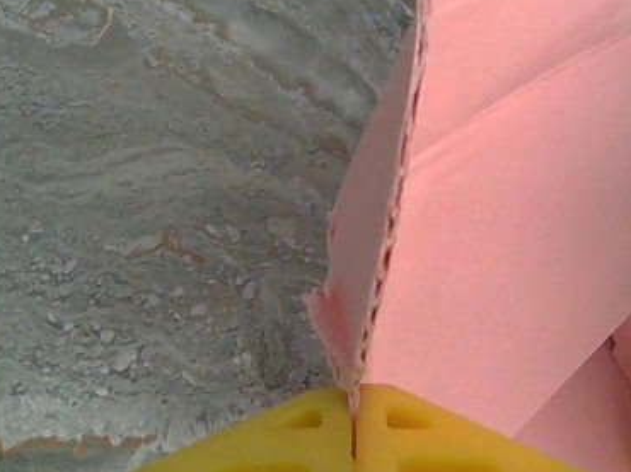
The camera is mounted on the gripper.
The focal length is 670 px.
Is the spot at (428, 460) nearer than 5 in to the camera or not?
yes

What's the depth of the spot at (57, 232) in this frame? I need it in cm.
~17.1 cm

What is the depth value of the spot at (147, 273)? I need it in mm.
~181 mm

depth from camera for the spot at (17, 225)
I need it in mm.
~167 mm

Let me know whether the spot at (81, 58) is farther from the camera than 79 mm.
yes

